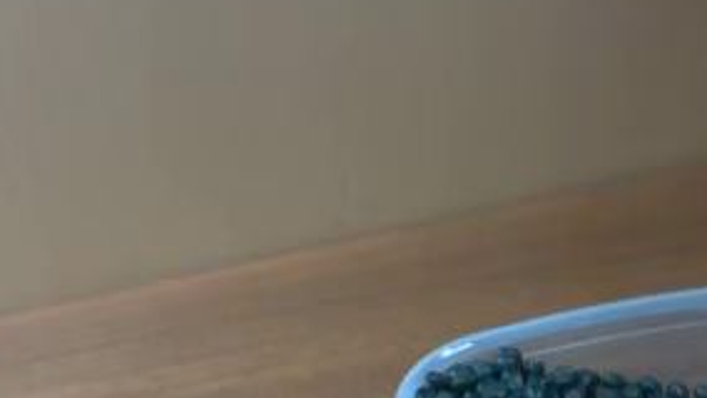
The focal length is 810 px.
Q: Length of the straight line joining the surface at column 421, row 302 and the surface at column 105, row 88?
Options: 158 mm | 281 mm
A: 281 mm
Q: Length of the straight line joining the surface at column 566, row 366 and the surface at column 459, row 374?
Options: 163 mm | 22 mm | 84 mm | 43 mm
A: 43 mm
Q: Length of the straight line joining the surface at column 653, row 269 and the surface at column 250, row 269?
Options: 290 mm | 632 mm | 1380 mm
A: 290 mm
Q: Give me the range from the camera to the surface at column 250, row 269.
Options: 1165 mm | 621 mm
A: 621 mm
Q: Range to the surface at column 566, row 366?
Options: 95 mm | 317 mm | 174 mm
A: 317 mm
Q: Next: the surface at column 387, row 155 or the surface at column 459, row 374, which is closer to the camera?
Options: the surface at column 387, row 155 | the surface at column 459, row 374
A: the surface at column 459, row 374
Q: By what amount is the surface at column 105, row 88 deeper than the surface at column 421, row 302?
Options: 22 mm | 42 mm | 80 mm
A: 80 mm
